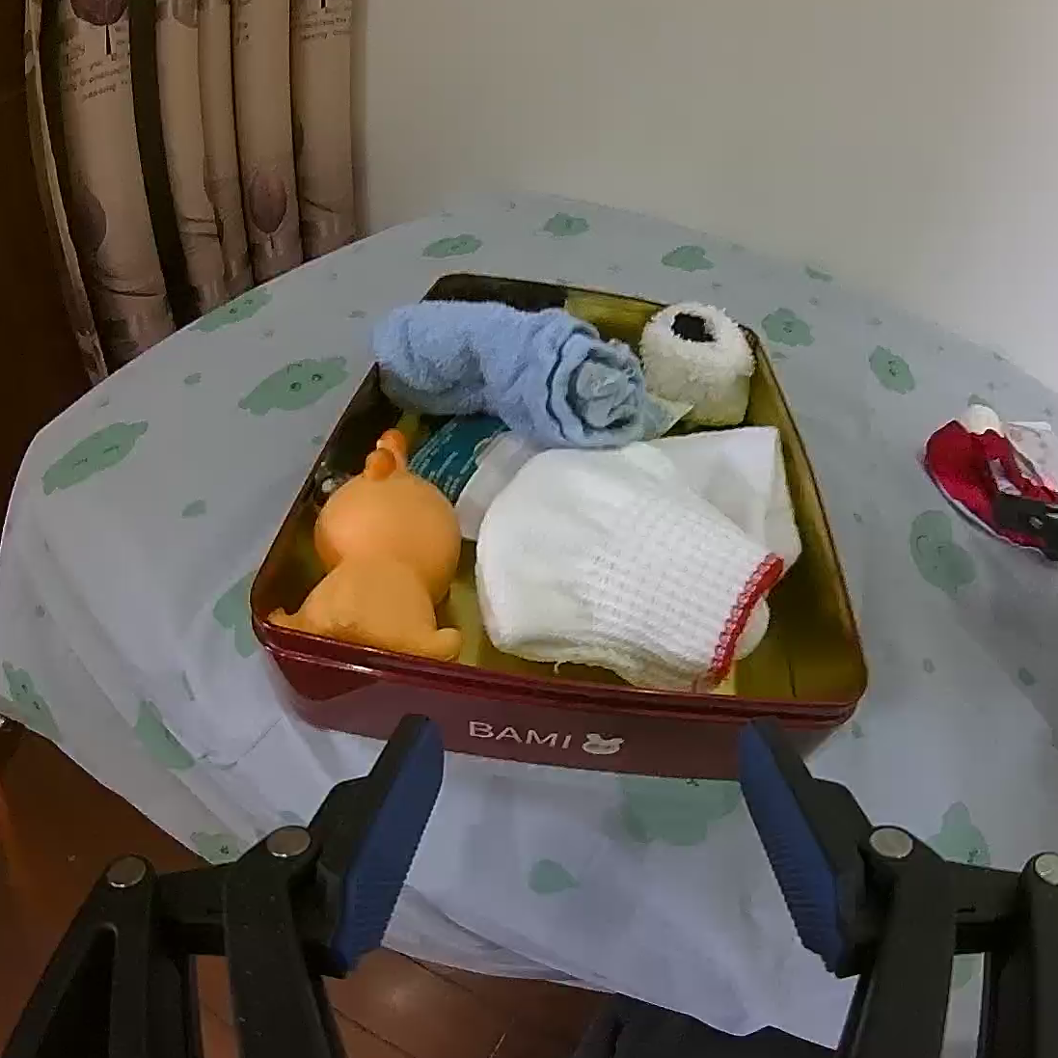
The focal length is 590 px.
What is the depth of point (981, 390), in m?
0.442
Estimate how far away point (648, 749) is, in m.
0.166
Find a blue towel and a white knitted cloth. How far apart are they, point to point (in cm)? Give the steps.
Blue towel: pixel (542, 370), depth ≈ 19.1 cm
White knitted cloth: pixel (601, 562), depth ≈ 17.7 cm
Offset in the image plane ≈ 6.7 cm
Depth offset = 19.1 - 17.7 = 1.4 cm
Straight-line distance = √(offset in the image plane² + depth offset²) = √(6.7² + 1.4²) = 6.8 cm
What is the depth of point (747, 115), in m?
0.455
